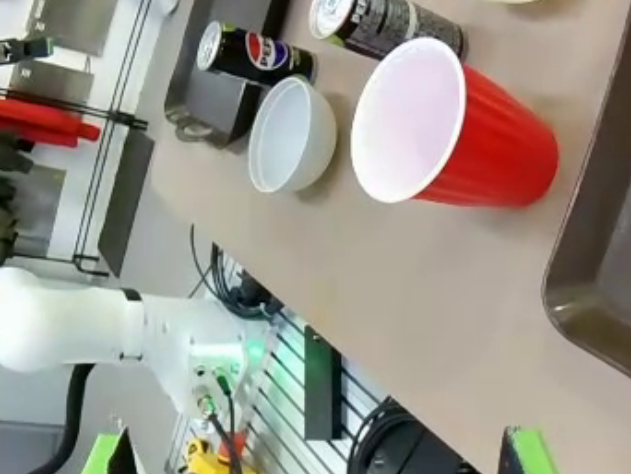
Operator: I want to know how far the surface at (535, 11) is from the camera. Measure in cm.
Robot: 44.3 centimeters.
Operator: Between the surface at (423, 312) and the surface at (137, 15), which is at greater depth?
Robot: The surface at (137, 15).
Operator: Depth estimate for the surface at (521, 275), please. Measure in cm.
Robot: 42.2 centimeters.
Operator: Guess how far the surface at (521, 251) is from the lens. Measure in cm.
Robot: 42.5 centimeters.
Operator: How far is the surface at (604, 233) from me, looking through this camera? Measure in cm.
Robot: 36.5 centimeters.
Operator: How far apart are the surface at (521, 275) and the surface at (535, 11) in real space, point to point? Measure in cm.
Robot: 18.9 centimeters.
Operator: How far away does the surface at (417, 26) sit from the point where this was shot? Measure in cm.
Robot: 46.6 centimeters.
Operator: Can you estimate how far the surface at (423, 312) is from the surface at (604, 233)? Measure in cm.
Robot: 16.6 centimeters.
